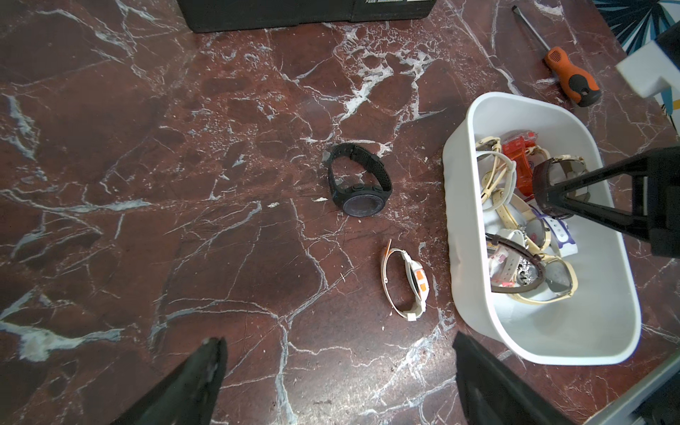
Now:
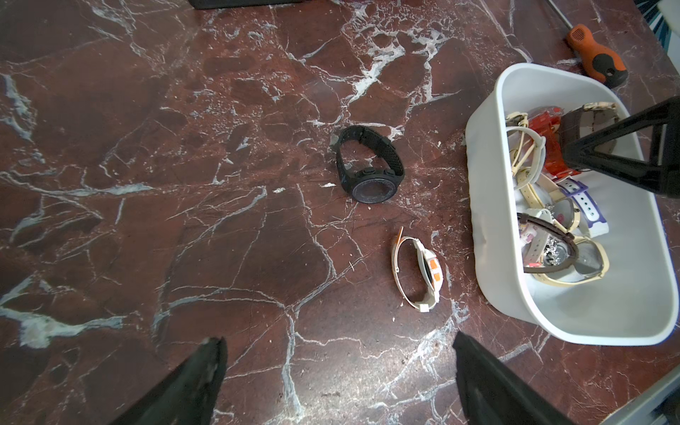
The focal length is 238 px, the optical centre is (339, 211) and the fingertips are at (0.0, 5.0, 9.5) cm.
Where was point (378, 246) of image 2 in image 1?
[367, 257]
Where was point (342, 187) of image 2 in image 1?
[333, 201]
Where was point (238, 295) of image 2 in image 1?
[233, 307]
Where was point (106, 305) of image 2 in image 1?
[104, 318]
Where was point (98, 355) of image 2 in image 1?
[97, 367]
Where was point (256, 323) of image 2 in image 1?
[250, 334]
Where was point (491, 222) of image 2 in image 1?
[464, 243]
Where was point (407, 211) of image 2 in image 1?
[395, 223]
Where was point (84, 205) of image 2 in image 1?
[84, 221]
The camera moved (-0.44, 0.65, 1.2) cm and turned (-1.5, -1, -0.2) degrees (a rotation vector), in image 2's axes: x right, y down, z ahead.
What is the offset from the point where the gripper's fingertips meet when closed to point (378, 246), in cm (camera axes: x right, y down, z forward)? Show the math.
Match in image 1: (367, 257)
Lens distortion: small
Without the rotation = (367, 257) rotated by (1.5, 1, 0.2) degrees = (371, 251)
Disparity in x = 371 − 378 = -7 px, too small to triangulate
Depth ≈ 23.8 cm
Right of the camera ≈ 3.9 cm
Down from the camera ≈ 3.2 cm
Offset = (right, down, depth) − fingertips = (3.9, 3.2, 23.8) − (0.0, 5.0, 9.5) = (3.9, -1.8, 14.3) cm
Between the fingers? no
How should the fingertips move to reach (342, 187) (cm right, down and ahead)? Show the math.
Match in image 1: (333, 201)
Lens distortion: small
Without the rotation = (333, 201) rotated by (1.5, 1, 0.2) degrees = (337, 195)
Disparity in y = 195 − 187 = 8 px, too small to triangulate
Depth ≈ 23.3 cm
Right of the camera = (x − centre x) × depth / focal length = (342 − 339) × 23.3 / 238 = 0.3 cm
Down from the camera = (y − centre y) × depth / focal length = (187 − 211) × 23.3 / 238 = -2.3 cm
Offset = (right, down, depth) − fingertips = (0.3, -2.3, 23.3) − (0.0, 5.0, 9.5) = (0.3, -7.3, 13.8) cm
Between the fingers? no
